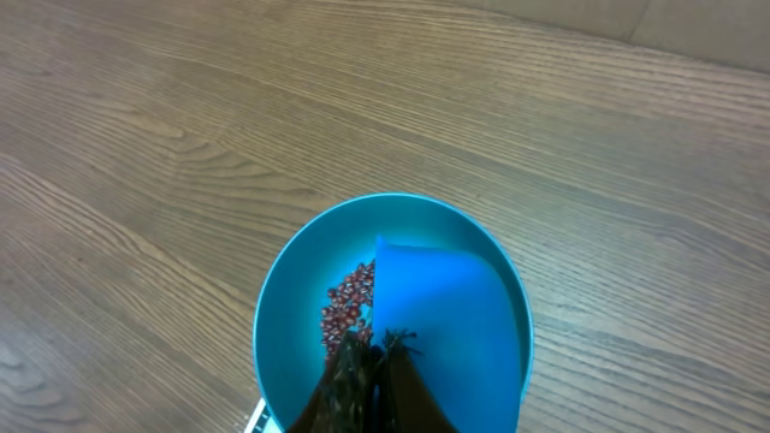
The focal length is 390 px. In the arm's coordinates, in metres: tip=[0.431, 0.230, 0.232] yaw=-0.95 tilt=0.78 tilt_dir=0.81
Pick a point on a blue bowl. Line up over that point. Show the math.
Blue bowl: at (415, 221)
Going straight down, the gripper lands at: (434, 351)
Gap right in the picture ≈ -0.007 m
Gap up in the picture ≈ 0.087 m
Picture right, in the arm's axes = (cos(yaw), sin(yaw)) = (cos(-0.95), sin(-0.95)) = (0.582, -0.813)
Picture up, in the arm's axes = (-sin(yaw), cos(yaw)) = (0.813, 0.582)
Move = gap right · picture right + gap up · picture up = -0.007 · (0.582, -0.813) + 0.087 · (0.813, 0.582) = (0.067, 0.056) m
Goal = tip + move = (0.431, 0.230) + (0.067, 0.056) = (0.498, 0.286) m
Length of the move = √(0.067² + 0.056²) = 0.087 m
Lined up to begin with (within 0.02 m)? 0.087 ≥ 0.02, so no
